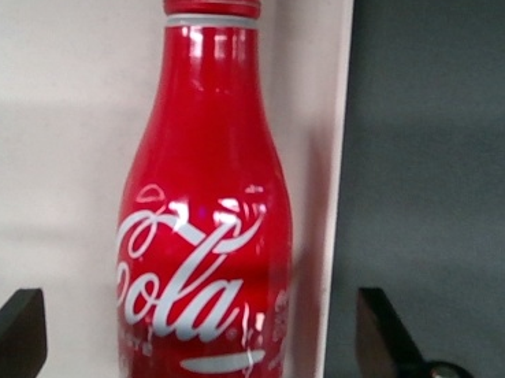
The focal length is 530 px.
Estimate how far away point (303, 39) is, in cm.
18.5
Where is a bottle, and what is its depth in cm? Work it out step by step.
Position in the image: (204, 218)
Endpoints: (123, 195), (288, 195)
Span in pixels = 288 − 123 = 165 px
Actual span ≈ 4.8 cm
Distance = focal length × actual span / span in pixels = 530 × 4.8 / 165 = 15.4 cm
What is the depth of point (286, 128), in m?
0.19
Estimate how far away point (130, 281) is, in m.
0.15
